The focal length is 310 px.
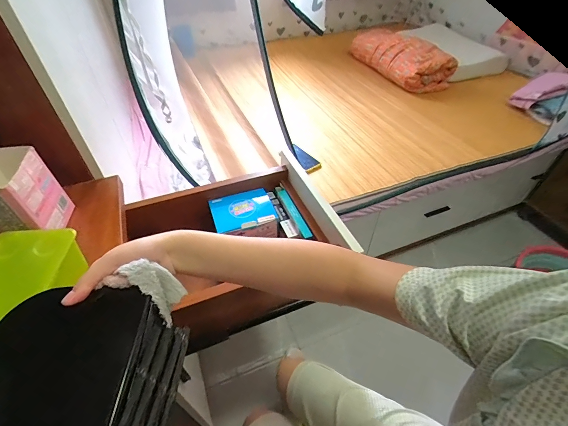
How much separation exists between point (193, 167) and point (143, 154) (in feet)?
0.841

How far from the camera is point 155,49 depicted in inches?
46.97

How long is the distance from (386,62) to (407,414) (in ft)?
5.205

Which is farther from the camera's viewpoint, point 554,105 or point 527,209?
point 527,209

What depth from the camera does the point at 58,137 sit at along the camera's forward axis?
533 millimetres

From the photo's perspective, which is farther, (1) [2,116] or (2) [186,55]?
(2) [186,55]

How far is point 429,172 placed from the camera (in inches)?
42.09

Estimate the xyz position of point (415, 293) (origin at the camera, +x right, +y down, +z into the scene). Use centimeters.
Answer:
(12.2, 7.5, 28.3)

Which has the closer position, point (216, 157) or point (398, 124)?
point (216, 157)

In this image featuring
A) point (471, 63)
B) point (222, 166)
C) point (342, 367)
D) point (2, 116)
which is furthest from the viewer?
point (471, 63)

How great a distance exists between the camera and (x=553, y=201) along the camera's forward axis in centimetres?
143.3

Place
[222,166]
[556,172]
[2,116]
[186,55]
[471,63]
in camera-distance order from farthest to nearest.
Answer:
[186,55]
[471,63]
[556,172]
[222,166]
[2,116]

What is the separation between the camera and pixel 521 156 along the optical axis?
3.795 feet

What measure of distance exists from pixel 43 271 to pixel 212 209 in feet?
1.084

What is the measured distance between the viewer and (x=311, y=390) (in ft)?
1.994

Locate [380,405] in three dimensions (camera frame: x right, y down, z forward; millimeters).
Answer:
(175, 349, 554)

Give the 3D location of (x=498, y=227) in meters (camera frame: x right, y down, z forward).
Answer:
(1.071, 0.071, 1.526)

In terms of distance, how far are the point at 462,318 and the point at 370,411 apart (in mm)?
405

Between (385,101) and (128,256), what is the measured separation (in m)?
1.477

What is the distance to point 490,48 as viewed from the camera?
1.489m

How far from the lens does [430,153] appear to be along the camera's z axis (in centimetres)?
117.2

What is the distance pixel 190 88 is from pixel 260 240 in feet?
3.839

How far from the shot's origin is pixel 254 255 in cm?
34.9
